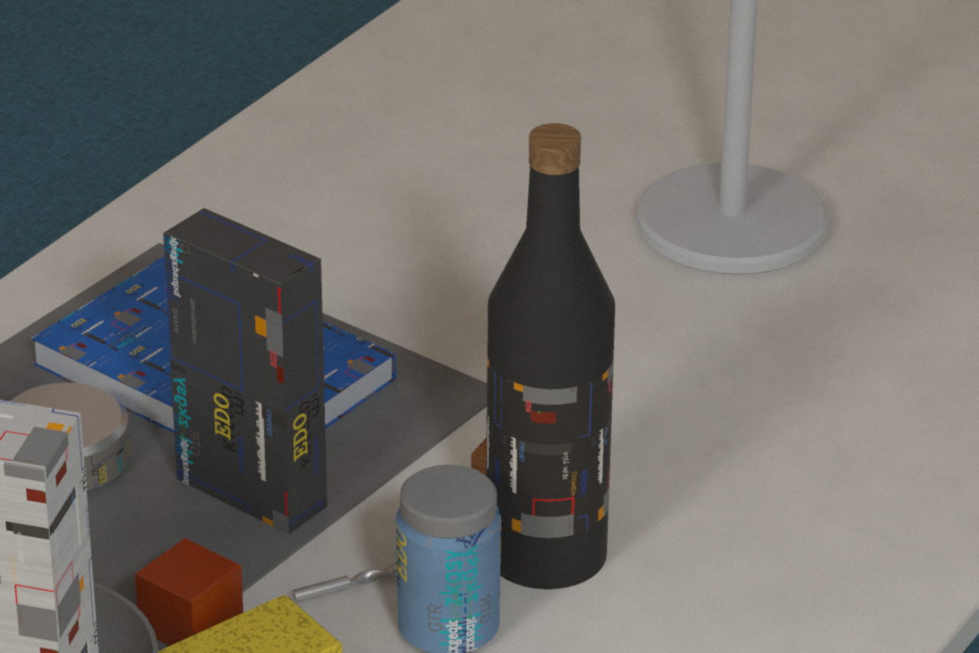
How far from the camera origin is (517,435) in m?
1.993

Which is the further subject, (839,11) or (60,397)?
(839,11)

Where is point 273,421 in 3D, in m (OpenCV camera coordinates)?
(-0.133, 0.059, 2.049)

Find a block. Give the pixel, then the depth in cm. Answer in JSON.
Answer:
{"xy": [188, 591], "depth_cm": 197.0}

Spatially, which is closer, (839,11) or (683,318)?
(683,318)

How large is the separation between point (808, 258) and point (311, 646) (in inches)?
22.67

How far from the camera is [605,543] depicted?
6.775 feet

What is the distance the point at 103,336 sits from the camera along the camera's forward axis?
2238 mm

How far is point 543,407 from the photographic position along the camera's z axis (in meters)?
1.976

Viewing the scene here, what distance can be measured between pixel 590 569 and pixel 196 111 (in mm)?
2012

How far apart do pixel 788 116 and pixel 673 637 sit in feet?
2.103

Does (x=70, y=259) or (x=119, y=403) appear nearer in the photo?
(x=119, y=403)

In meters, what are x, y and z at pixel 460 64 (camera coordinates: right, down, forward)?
(-0.022, -0.205, 2.603)

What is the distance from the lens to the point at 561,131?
6.300 feet

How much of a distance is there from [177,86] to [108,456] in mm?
1954

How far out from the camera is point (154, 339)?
2234 mm

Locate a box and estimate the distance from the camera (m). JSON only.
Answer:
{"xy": [247, 368], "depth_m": 2.042}

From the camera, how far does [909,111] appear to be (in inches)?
100.27

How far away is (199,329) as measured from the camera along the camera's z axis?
6.740 feet
